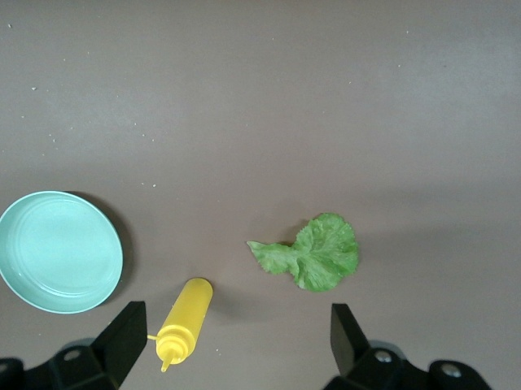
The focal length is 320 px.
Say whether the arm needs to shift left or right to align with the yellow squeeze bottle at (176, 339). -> Left, no doubt.
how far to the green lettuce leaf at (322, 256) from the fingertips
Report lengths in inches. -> The fingertips are 13.5 inches from the green lettuce leaf at (322, 256).
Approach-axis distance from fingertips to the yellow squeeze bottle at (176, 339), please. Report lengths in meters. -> That'd be 0.188 meters.
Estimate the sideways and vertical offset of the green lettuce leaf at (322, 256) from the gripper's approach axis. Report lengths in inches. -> In the tool frame, pointing the fingers straight at the green lettuce leaf at (322, 256) calls for a shift of 4.2 inches right and 2.8 inches down.
